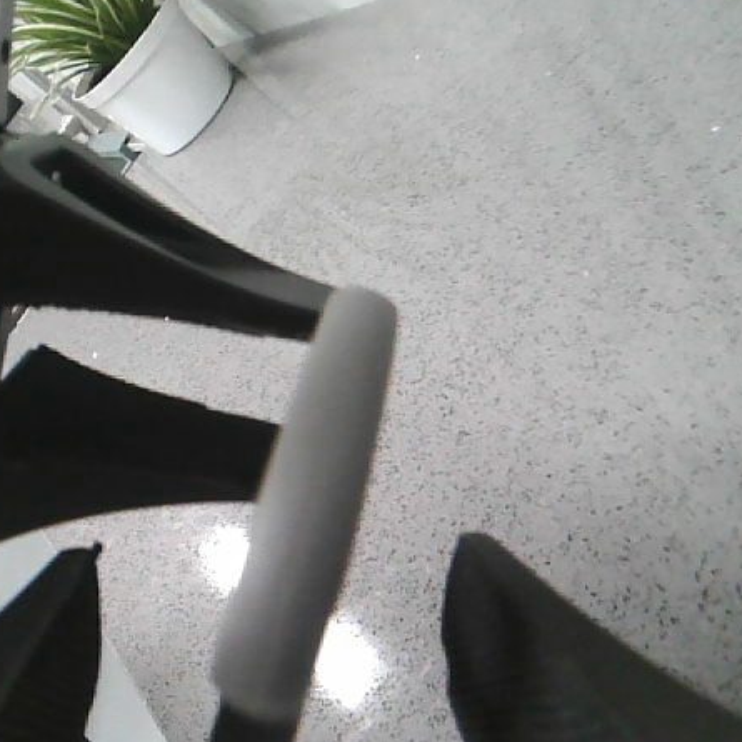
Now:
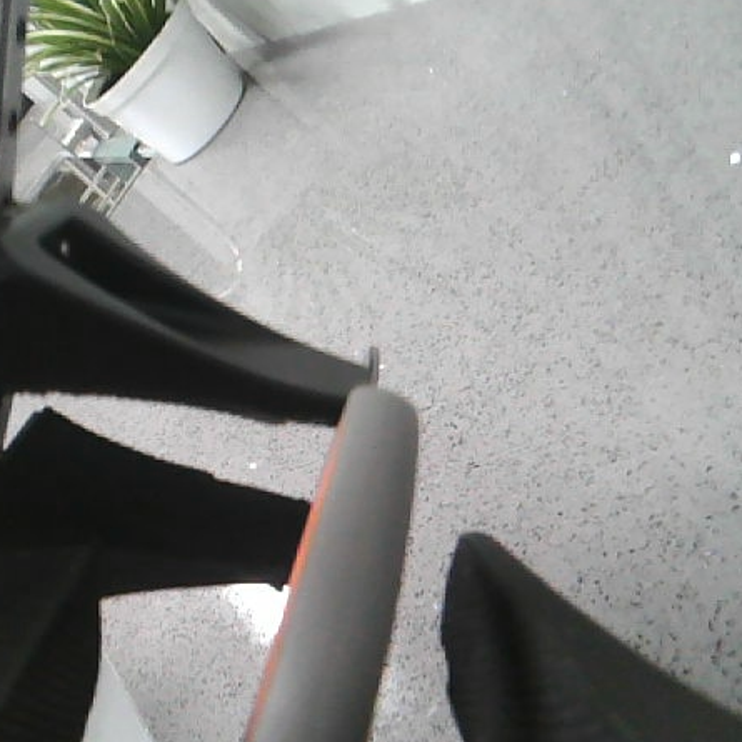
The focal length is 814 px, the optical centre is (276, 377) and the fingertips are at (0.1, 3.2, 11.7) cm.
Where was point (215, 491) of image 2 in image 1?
[206, 418]
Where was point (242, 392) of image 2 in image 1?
[230, 309]
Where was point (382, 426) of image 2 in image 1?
[358, 314]
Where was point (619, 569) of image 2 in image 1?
[607, 526]
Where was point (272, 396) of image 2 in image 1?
[259, 311]
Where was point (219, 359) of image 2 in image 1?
[208, 275]
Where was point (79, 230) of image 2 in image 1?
[70, 161]
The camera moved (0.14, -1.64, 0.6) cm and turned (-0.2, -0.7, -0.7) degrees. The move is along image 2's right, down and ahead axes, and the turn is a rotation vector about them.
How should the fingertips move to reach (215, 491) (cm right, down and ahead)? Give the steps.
Match in image 1: (206, 418)
Lens distortion: small
Without the rotation = (206, 418) rotated by (0.2, 0.7, 0.7) degrees = (216, 414)
Disparity in y = 414 - 491 = -77 px
Pixels from centre = 414 - 377 = 37 px
Depth = (focal length · move down - pixels from centre · move ahead) / disparity = (814 · (-1.64) - 37 · 0.6) / (-77) = (-1334.96 - 22.2) / (-77) = -1357.16 / (-77) = 17.6 cm
Right of the camera = (x - centre x) · depth / focal length = (215 - 276) · 17.6 / 814 = -1.3 cm
Down from the camera = (y - centre y) · depth / focal length = (491 - 377) · 17.6 / 814 = 2.5 cm
Offset = (right, down, depth) - fingertips = (-1.3, 2.5, 17.6) - (0.1, 3.2, 11.7) = (-1.4, -0.7, 5.9) cm
Would closing now pinch that exact spot? no
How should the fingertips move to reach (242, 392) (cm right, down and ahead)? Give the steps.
Match in image 1: (230, 309)
Lens distortion: small
Without the rotation = (230, 309) rotated by (0.2, 0.7, 0.7) degrees = (241, 306)
Disparity in y = 306 - 392 = -86 px
Pixels from centre = 306 - 377 = -71 px
Depth = (focal length · move down - pixels from centre · move ahead) / disparity = (814 · (-1.64) - (-71) · 0.6) / (-86) = (-1334.96 - (-42.6)) / (-86) = -1292.36 / (-86) = 15.0 cm
Right of the camera = (x - centre x) · depth / focal length = (242 - 276) · 15.0 / 814 = -0.6 cm
Down from the camera = (y - centre y) · depth / focal length = (392 - 377) · 15.0 / 814 = 0.3 cm
Offset = (right, down, depth) - fingertips = (-0.6, 0.3, 15.0) - (0.1, 3.2, 11.7) = (-0.7, -2.9, 3.3) cm
Would closing now pinch that exact spot? no
